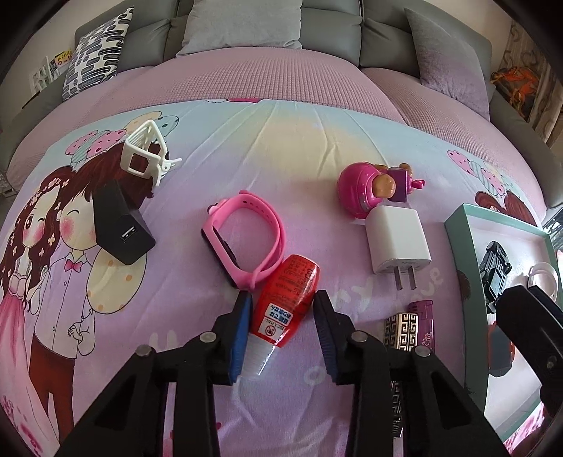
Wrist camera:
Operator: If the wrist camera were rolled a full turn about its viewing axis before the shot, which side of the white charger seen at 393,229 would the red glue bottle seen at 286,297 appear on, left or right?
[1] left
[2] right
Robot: 1
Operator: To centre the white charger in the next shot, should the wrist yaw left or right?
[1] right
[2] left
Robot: 1
